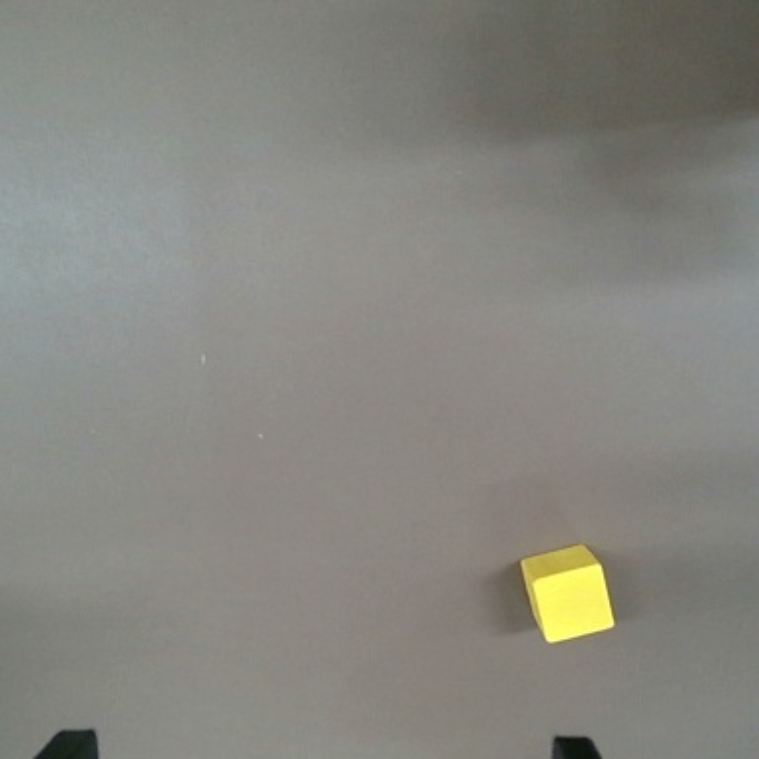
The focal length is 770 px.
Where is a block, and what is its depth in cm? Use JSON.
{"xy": [568, 594], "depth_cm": 53.7}
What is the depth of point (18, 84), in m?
0.516
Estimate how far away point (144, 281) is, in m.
0.542
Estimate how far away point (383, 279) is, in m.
0.540
